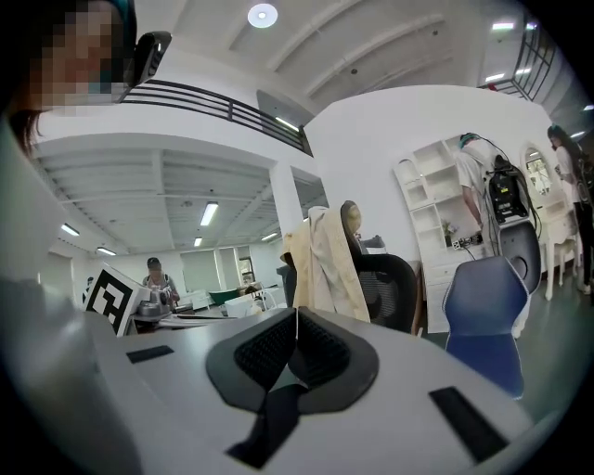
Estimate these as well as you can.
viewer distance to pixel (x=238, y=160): 1.544 metres
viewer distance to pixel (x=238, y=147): 1.369 metres
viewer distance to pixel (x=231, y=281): 4.805 metres
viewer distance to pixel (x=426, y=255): 1.269 metres
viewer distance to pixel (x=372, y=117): 1.617 metres
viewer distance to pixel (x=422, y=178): 1.197 metres
